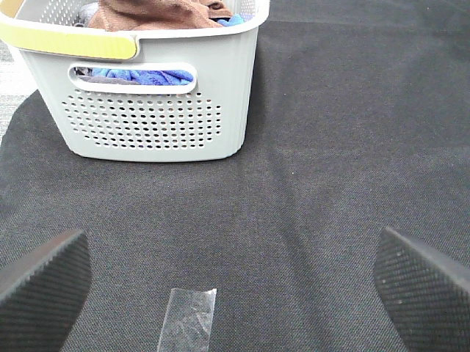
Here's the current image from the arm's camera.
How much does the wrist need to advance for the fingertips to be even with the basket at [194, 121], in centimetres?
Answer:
29.7 centimetres forward.
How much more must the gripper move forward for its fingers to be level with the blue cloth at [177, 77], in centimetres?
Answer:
31.7 centimetres.
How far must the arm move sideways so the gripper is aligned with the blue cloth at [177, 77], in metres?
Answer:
Approximately 0.059 metres left.
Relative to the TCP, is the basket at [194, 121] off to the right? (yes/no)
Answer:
no
